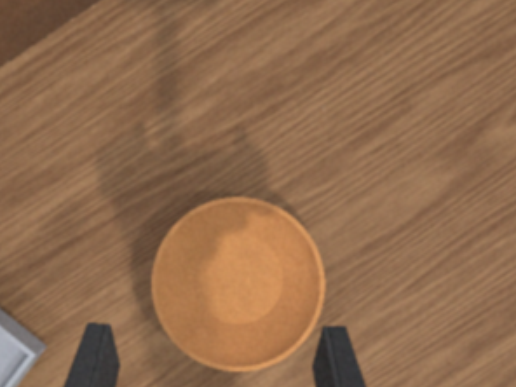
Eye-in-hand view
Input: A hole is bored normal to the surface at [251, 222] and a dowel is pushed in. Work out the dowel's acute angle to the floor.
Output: 48 deg
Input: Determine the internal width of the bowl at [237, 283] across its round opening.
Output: 12cm
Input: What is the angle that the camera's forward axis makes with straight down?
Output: 4 deg
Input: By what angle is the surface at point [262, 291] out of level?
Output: 0 deg
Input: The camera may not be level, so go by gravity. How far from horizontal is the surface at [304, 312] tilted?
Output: 50 deg
